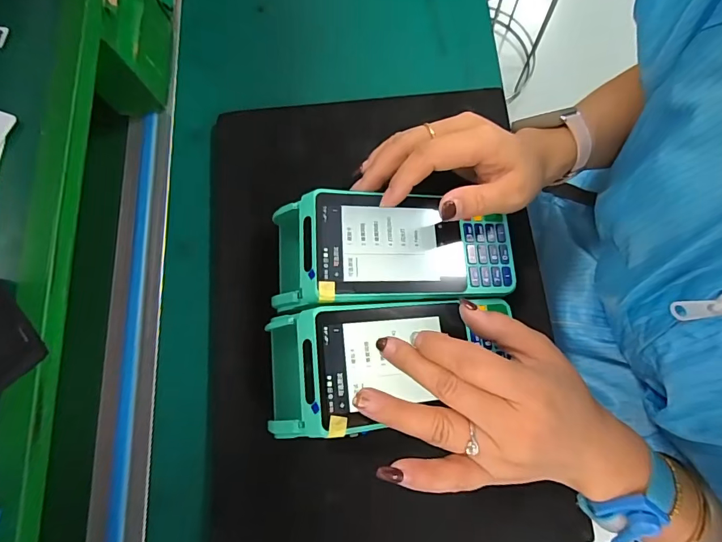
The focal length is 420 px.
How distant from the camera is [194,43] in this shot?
39.2cm

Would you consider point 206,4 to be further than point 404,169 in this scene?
Yes

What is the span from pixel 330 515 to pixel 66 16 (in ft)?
1.23

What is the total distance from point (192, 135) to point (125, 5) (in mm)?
103

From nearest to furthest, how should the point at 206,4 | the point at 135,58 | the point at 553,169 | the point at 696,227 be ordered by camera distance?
the point at 696,227
the point at 553,169
the point at 135,58
the point at 206,4

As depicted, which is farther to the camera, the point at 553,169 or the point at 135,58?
the point at 135,58

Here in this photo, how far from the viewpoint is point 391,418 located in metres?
0.22

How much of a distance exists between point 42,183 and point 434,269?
0.24 m

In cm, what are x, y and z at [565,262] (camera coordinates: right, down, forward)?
(19.6, -0.9, 38.8)

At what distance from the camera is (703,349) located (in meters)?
0.21

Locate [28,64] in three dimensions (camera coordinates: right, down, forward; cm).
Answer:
(-20.7, -12.9, 26.8)

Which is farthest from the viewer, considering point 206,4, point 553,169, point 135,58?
point 206,4

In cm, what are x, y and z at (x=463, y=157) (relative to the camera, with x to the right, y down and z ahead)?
(6.5, -7.2, 25.6)

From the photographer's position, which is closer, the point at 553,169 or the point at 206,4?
the point at 553,169

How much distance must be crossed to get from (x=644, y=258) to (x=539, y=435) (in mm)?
149

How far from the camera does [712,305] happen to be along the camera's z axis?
19.9 centimetres

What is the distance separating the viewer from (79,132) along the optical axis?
0.27 m

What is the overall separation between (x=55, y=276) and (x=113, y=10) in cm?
19.9

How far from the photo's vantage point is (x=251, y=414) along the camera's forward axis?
329mm

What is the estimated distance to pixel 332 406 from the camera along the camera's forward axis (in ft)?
0.82

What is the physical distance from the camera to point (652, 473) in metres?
0.25

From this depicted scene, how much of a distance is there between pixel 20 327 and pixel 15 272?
0.139 feet

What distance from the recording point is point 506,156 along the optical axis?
0.836 feet
